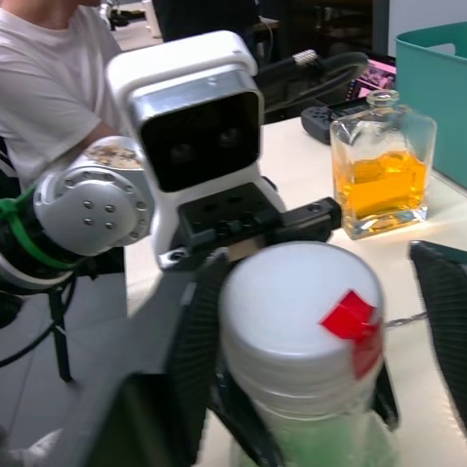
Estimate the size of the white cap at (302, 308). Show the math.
Real size ≈ 4.4 cm
Opposite edges: (302, 242), (302, 413)
Apparent size = 413 − 242 = 171 px
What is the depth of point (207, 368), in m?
0.077
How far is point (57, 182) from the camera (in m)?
0.223
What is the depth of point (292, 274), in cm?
9.9
